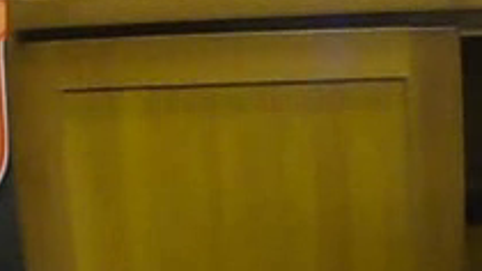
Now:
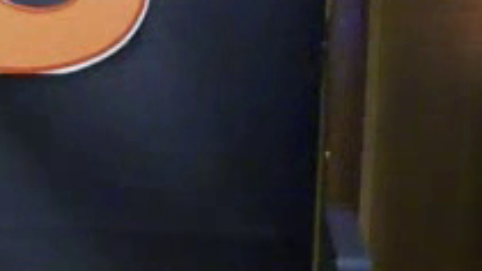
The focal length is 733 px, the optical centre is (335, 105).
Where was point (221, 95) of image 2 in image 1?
hidden
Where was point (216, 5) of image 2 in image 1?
hidden
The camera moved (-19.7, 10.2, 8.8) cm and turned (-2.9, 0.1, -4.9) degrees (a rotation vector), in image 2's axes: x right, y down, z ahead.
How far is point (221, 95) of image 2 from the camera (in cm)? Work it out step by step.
Match in image 1: hidden, so can't triangulate
Depth ≈ 69.6 cm
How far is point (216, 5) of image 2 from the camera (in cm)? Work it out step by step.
Match in image 1: hidden, so can't triangulate
Depth ≈ 68.9 cm
